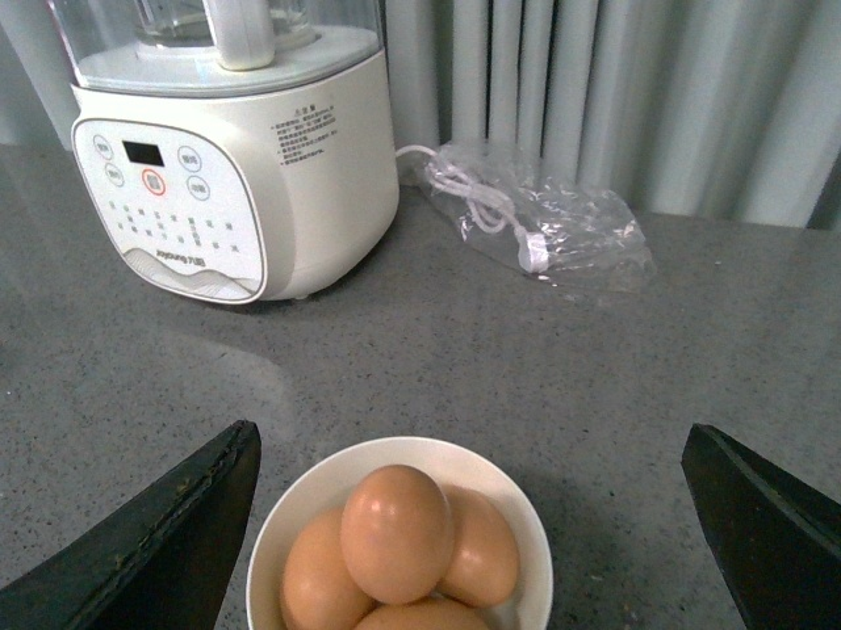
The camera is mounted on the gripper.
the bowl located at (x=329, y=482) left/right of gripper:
left
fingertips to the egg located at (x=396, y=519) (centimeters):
10
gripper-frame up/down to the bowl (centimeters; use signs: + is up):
-12
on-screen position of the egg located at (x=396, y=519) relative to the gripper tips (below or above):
below
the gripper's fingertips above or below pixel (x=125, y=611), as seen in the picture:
above
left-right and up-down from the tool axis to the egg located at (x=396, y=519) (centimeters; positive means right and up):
-2, -8
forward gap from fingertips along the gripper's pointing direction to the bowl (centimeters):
10
